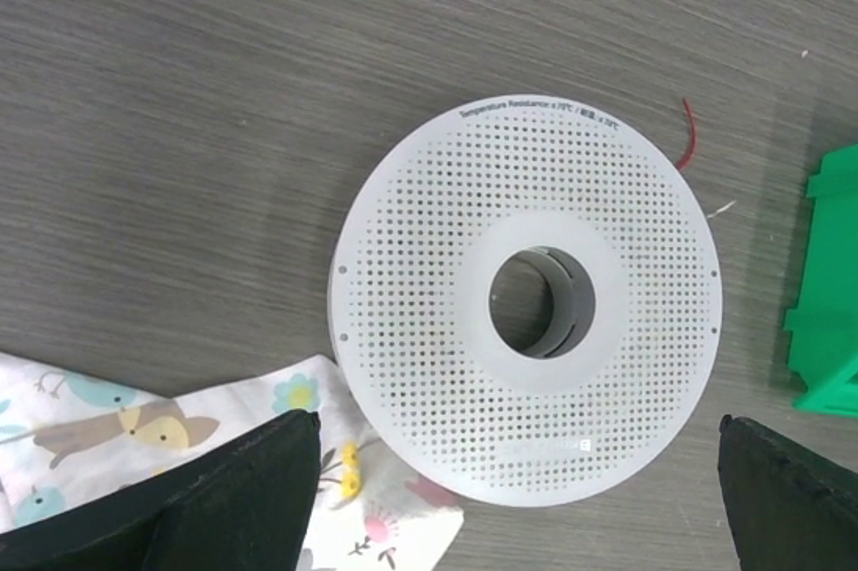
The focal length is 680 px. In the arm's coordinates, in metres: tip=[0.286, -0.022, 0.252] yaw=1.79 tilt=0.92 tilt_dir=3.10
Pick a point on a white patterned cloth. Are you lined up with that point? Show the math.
White patterned cloth: pixel (69, 437)
Spot straight below the gripper: (409, 389)
Offset right in the image ~ -0.153 m
Offset up in the image ~ -0.022 m
Image right, in the arm's axes = (cos(yaw), sin(yaw)) = (cos(1.79), sin(1.79)) = (-0.217, 0.976)
Image up, in the arm's axes = (-sin(yaw), cos(yaw)) = (-0.976, -0.217)
Move = offset right * image right + offset up * image up = -0.153 * (-0.217, 0.976) + (-0.022) * (-0.976, -0.217) = (0.055, -0.145) m
Target = tip + move = (0.286, -0.022) + (0.055, -0.145) = (0.341, -0.167) m
Distance to move = sqrt(0.055**2 + (-0.145)**2) = 0.155 m
Lined up (within 0.02 m)? 0.155 >= 0.02, so no
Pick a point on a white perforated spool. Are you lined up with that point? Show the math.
White perforated spool: pixel (429, 280)
Spot straight below the gripper: (409, 389)
Offset right in the image ~ 0.009 m
Offset up in the image ~ 0.049 m
Image right, in the arm's axes = (cos(yaw), sin(yaw)) = (cos(1.79), sin(1.79)) = (-0.217, 0.976)
Image up, in the arm's axes = (-sin(yaw), cos(yaw)) = (-0.976, -0.217)
Move = offset right * image right + offset up * image up = 0.009 * (-0.217, 0.976) + 0.049 * (-0.976, -0.217) = (-0.050, -0.002) m
Target = tip + move = (0.286, -0.022) + (-0.050, -0.002) = (0.236, -0.024) m
Distance to move = sqrt((-0.050)**2 + (-0.002)**2) = 0.050 m
Lined up (within 0.02 m)? 0.050 >= 0.02, so no
